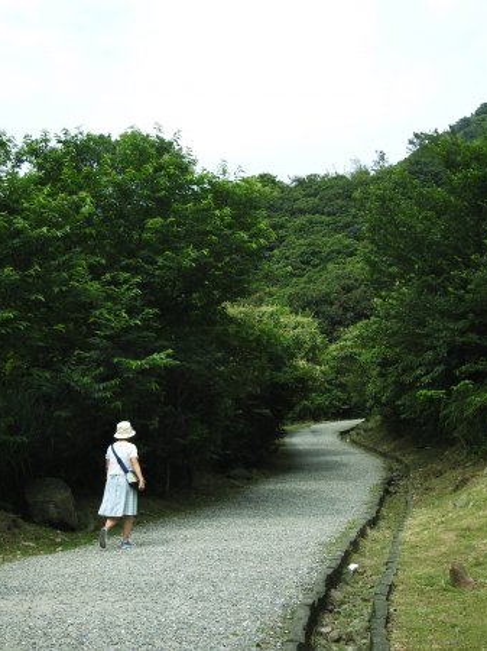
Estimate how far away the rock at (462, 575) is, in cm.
757.0
